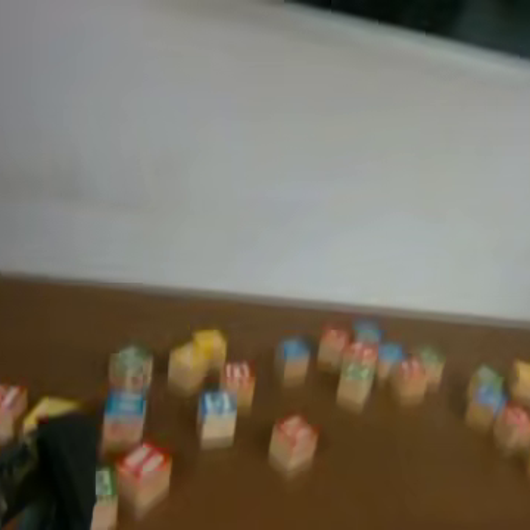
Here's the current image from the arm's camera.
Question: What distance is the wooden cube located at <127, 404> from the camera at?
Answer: around 41.6 centimeters

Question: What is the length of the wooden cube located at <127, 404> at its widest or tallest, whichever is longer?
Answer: around 4.8 centimeters

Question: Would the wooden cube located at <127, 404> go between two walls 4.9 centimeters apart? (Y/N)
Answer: Y

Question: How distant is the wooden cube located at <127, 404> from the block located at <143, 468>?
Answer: around 7.4 centimeters

